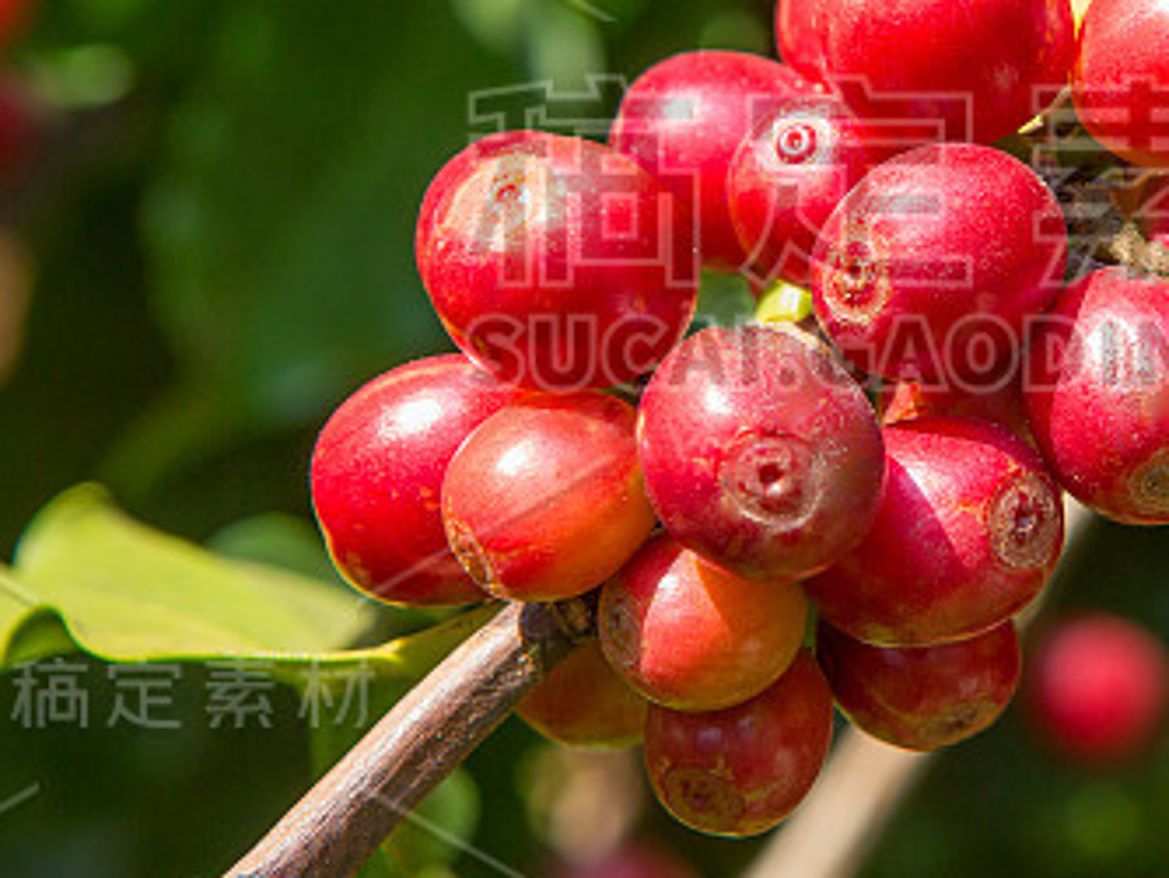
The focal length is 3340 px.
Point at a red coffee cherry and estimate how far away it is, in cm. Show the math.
Location: (554, 260)
Opposite edges: (428, 187), (680, 334)
Size in the image = √((680 − 428)² + (334 − 187)²) = 292 px
Real size ≈ 1.5 cm
Depth = focal length × real size / size in the image = 3340 × 1.5 / 292 = 17.2 cm
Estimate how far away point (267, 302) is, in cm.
30.6
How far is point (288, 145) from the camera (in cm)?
31.4
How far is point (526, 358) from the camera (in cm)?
17.7
